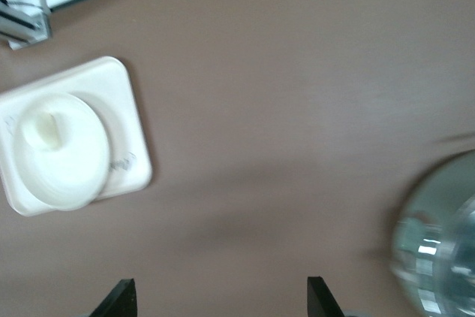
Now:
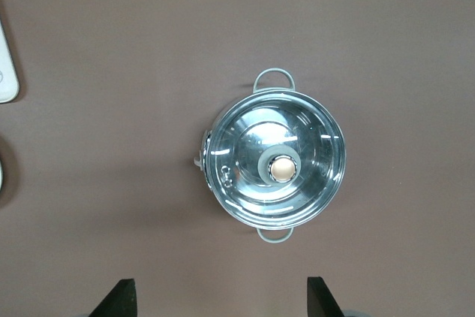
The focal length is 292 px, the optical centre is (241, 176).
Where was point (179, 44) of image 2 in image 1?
[347, 91]
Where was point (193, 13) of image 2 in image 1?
[367, 44]
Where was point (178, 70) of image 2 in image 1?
[348, 127]
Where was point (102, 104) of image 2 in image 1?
[245, 181]
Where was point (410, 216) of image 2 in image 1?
out of view
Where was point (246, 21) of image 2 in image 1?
[454, 39]
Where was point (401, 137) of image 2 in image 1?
out of view
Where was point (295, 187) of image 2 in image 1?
out of view
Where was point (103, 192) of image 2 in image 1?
[249, 294]
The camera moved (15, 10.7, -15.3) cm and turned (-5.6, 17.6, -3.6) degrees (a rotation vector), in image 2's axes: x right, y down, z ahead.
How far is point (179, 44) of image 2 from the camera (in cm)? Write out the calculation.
Same point in image 1: (347, 91)
Lens distortion: small
Corrected for the turn = (347, 91) rotated by (5.6, -17.6, 3.6) degrees = (260, 69)
Disparity in x = 260 − 179 = 81 px
Pixels from centre = 260 − 241 = 19 px
Depth = (focal length × move right − pixels from centre × move ahead) / disparity = (292 × 15 − 19 × (-15.3)) / 81 = (4380 − (-290.7)) / 81 = 4670.7 / 81 = 57.7 cm
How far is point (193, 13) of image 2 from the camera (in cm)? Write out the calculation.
Same point in image 1: (367, 44)
Lens distortion: small
Corrected for the turn = (367, 44) rotated by (5.6, -17.6, 3.6) degrees = (282, 26)
Disparity in x = 282 − 193 = 89 px
Pixels from centre = 282 − 241 = 41 px
Depth = (focal length × move right − pixels from centre × move ahead) / disparity = (292 × 15 − 41 × (-15.3)) / 89 = (4380 − (-627.3)) / 89 = 5007.3 / 89 = 56.3 cm
